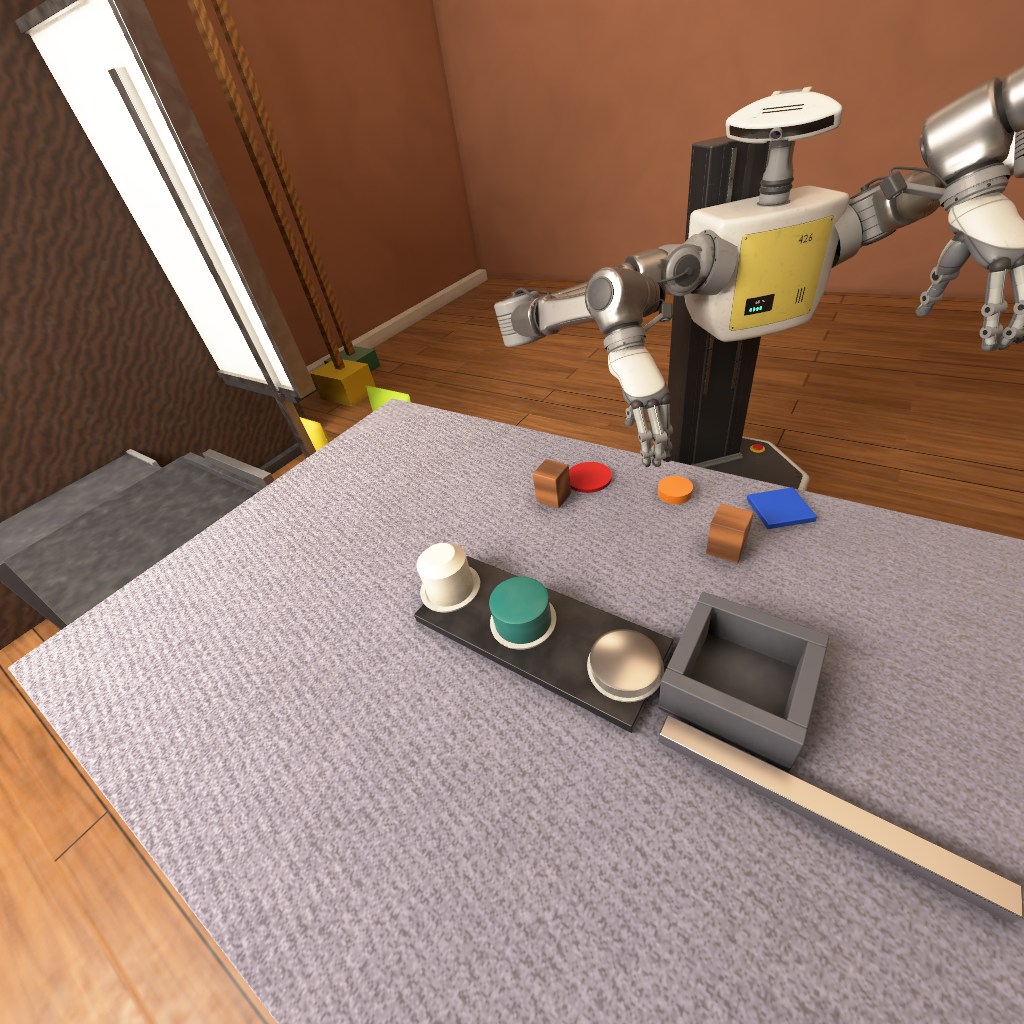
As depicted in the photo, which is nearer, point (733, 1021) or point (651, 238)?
point (733, 1021)

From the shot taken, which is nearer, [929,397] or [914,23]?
[929,397]

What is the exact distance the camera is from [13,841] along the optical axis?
136.8 cm

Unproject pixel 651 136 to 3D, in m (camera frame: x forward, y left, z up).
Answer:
(3.309, -0.928, 2.499)

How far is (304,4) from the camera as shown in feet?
9.39

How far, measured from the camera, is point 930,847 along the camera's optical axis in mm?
466

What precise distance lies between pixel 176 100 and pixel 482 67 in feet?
10.13

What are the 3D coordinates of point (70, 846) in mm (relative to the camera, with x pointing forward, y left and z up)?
(1336, 1186, -899)

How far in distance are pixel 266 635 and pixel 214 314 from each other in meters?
1.77

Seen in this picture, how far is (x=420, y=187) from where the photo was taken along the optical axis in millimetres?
3878

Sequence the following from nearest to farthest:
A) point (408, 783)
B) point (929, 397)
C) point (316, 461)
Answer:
point (408, 783)
point (316, 461)
point (929, 397)

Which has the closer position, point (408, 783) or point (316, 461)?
point (408, 783)

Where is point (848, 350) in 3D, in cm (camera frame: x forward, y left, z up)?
(268.9, -182.0, 87.3)

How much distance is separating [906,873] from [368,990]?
1.704 feet

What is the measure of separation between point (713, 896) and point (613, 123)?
4.21 metres

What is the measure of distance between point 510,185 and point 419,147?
748mm

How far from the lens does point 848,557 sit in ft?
2.48

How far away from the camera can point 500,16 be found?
336.1 centimetres

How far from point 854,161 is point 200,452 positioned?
12.707ft

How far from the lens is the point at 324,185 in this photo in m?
3.25

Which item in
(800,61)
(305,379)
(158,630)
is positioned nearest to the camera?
(158,630)

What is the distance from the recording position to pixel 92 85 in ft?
5.11

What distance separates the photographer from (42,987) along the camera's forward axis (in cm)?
111.5
